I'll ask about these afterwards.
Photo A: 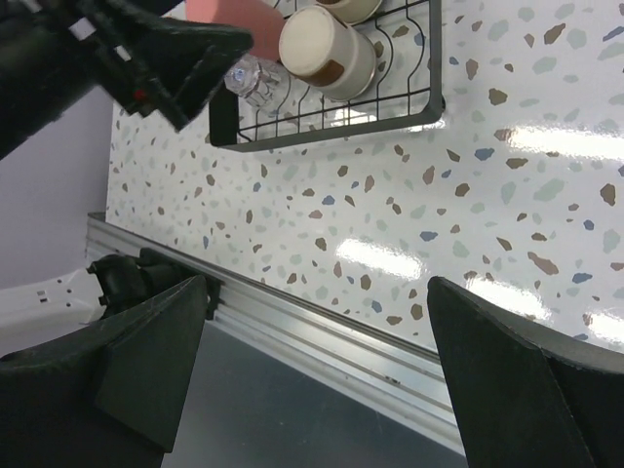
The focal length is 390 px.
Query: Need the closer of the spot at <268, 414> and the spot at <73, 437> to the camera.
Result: The spot at <73, 437>
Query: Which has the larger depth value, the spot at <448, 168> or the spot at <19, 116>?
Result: The spot at <448, 168>
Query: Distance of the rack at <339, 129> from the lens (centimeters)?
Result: 40.8 centimeters
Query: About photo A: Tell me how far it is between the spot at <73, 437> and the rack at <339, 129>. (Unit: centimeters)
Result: 37.8 centimeters
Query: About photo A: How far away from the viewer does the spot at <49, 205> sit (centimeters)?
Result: 72.0 centimeters
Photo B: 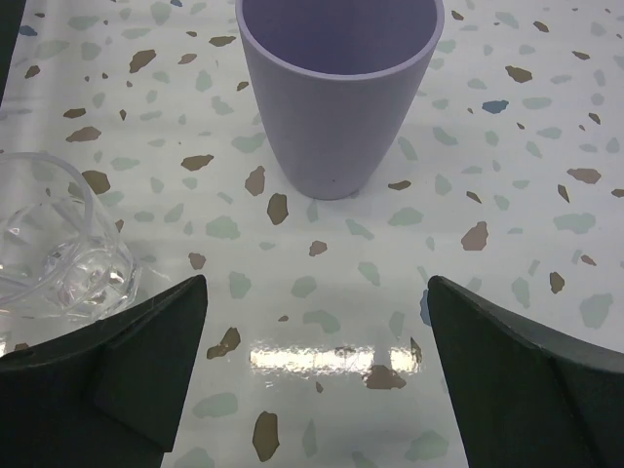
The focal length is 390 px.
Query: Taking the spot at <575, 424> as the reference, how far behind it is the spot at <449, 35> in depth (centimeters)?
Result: 22.6 centimeters
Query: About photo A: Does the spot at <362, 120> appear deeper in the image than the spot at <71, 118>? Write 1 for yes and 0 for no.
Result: 0
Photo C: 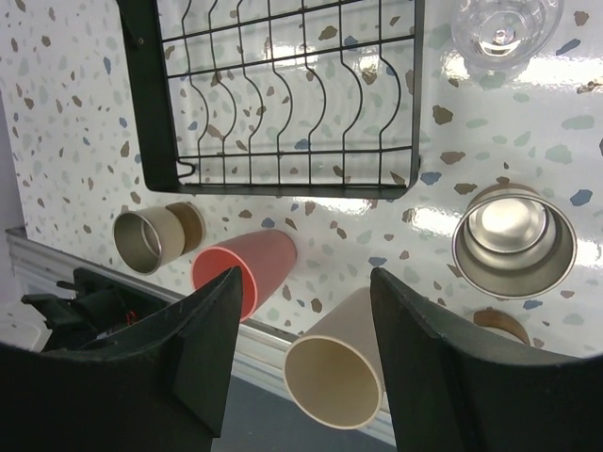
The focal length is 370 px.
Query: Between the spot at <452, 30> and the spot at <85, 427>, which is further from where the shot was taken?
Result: The spot at <452, 30>
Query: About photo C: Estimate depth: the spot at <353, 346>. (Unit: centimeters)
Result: 28.3 centimeters
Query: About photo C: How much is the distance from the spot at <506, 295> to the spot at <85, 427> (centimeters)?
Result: 28.1 centimeters
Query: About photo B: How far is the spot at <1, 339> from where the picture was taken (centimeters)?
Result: 19.0 centimeters
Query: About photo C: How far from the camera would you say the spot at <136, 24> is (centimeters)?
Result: 37.1 centimeters
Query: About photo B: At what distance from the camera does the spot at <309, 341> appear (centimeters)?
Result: 19.5 centimeters
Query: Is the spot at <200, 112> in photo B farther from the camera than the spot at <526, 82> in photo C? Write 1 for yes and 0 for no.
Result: 0
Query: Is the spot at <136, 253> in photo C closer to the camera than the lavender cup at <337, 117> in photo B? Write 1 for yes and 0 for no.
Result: 0
